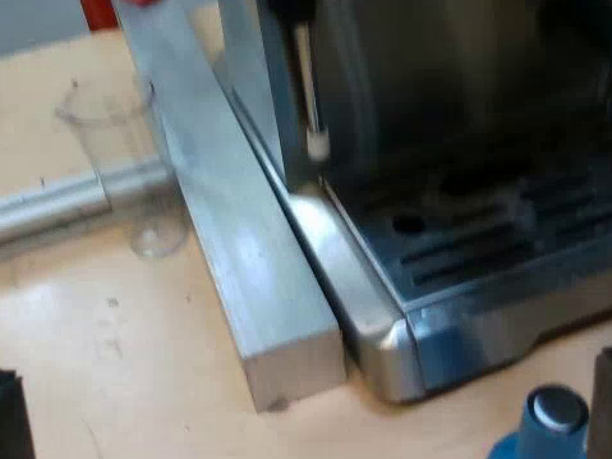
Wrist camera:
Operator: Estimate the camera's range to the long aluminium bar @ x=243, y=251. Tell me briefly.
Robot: The camera is 42.6 centimetres from the long aluminium bar @ x=243, y=251.
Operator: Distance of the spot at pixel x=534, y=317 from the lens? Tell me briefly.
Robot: 38.8 centimetres.
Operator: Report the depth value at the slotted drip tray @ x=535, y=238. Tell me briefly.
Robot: About 40.1 centimetres from the camera.
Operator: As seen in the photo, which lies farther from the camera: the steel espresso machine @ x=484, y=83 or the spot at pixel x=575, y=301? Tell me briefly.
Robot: The steel espresso machine @ x=484, y=83, by depth.
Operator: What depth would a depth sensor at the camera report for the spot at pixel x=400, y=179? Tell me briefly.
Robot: 44.5 centimetres.
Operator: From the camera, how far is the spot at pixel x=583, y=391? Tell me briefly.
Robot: Somewhere near 39.7 centimetres.
